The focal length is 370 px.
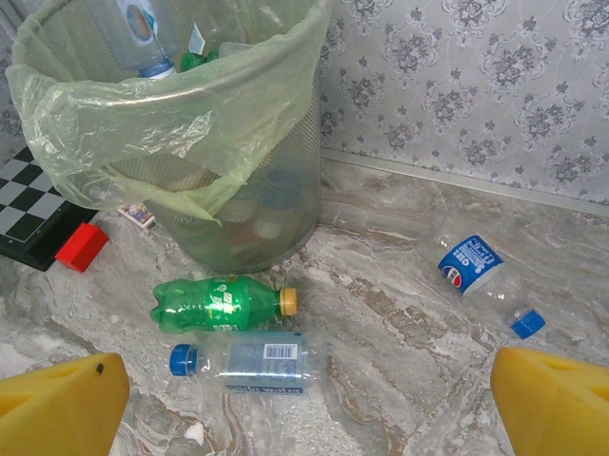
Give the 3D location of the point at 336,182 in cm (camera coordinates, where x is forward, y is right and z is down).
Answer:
(55.7, 4.6, -6.8)

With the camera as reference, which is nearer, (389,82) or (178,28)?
(178,28)

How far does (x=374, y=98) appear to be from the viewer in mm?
518

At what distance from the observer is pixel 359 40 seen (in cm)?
46.0

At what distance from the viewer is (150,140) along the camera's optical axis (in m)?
0.246

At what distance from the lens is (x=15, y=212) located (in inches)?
20.69

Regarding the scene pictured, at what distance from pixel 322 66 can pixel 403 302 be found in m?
0.331

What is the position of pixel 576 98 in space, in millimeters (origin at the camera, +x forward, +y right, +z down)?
(420, 309, -149)

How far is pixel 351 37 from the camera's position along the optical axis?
461mm

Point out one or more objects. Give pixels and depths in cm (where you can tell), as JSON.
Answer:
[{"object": "green bottle", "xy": [224, 302], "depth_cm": 39.4}, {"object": "crushed bottle", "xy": [481, 271], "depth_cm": 39.2}, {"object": "clear blue-cap bottle", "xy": [245, 359]}]

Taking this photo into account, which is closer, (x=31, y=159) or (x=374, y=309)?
(x=374, y=309)

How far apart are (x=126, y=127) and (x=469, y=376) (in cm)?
38.9

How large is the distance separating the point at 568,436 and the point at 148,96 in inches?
9.70

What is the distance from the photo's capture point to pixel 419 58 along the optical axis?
1.478ft

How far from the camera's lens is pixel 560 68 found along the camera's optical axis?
1.319 ft

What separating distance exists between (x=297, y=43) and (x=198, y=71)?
7.6 cm

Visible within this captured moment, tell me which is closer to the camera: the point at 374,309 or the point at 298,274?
the point at 374,309

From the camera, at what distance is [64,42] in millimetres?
340
